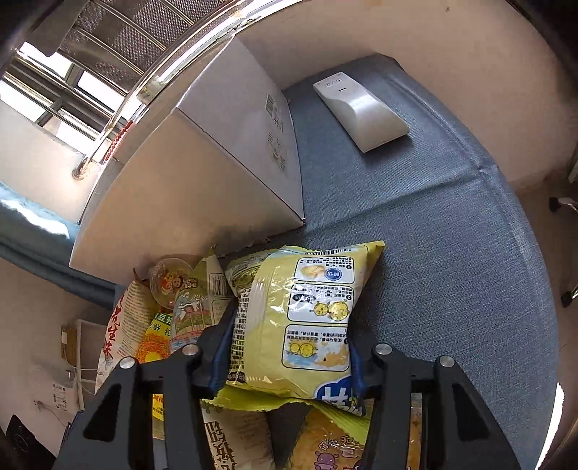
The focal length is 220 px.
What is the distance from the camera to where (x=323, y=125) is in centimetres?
19.6

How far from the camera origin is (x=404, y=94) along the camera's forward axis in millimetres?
157

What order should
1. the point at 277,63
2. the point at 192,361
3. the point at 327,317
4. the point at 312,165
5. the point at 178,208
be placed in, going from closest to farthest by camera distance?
the point at 192,361, the point at 327,317, the point at 178,208, the point at 312,165, the point at 277,63

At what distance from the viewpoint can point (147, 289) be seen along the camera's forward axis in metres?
0.179

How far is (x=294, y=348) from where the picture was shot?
0.086m

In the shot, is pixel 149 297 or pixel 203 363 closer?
pixel 203 363

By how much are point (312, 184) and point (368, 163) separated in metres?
0.049

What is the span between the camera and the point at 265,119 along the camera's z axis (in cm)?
15.2

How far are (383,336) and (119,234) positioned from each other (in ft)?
0.666

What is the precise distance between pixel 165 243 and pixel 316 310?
5.49 inches

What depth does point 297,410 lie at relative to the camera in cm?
11.7

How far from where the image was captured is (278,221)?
6.29 inches

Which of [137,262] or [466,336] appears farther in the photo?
[137,262]

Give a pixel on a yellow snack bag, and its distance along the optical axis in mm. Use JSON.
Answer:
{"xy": [300, 318], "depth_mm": 91}

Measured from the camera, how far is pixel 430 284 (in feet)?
0.347

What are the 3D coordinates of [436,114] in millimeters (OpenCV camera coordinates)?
(133, -119, 133)

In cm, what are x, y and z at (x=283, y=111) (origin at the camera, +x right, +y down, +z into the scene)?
(-0.1, -14.8, 20.5)

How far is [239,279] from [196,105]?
9.5 centimetres
